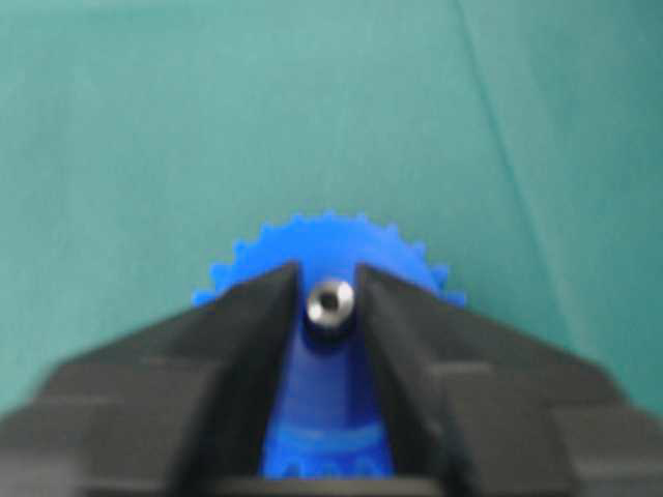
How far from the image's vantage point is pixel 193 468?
0.253ft

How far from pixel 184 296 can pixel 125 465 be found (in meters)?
0.154

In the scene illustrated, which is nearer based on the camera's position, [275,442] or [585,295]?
[275,442]

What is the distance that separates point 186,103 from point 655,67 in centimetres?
18.3

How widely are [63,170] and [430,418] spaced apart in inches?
7.58

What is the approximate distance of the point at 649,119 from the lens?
0.253m

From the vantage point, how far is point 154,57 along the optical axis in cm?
26.5

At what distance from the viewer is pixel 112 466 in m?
0.066

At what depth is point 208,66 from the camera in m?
0.263

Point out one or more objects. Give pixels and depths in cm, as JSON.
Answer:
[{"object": "medium gear", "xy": [328, 243], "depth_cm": 17.9}, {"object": "shaft", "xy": [328, 303], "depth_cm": 15.8}]

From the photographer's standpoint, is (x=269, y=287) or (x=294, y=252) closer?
(x=269, y=287)

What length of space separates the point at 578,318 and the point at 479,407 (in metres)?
0.147

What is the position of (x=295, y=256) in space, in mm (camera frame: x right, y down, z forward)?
(-8, -1, 177)

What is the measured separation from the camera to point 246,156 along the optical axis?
244mm

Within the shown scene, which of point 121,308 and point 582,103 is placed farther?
point 582,103

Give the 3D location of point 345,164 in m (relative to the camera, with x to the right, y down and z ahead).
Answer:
(0.007, -0.034, 0.242)

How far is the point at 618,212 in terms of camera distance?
0.767ft

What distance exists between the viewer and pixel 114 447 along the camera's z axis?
0.222 ft
